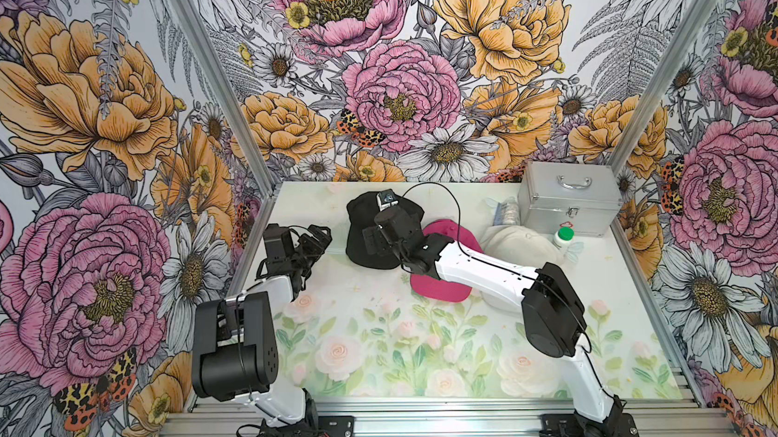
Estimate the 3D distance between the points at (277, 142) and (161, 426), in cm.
80.0
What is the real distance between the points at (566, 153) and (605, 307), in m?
0.515
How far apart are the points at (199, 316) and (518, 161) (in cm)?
101.8
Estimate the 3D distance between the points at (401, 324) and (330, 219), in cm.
43.2
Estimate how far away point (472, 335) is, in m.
0.902
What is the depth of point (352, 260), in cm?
101.2
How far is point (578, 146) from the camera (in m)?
1.159
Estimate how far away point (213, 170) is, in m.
0.962
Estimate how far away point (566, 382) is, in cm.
62.4
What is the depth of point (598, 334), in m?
0.901
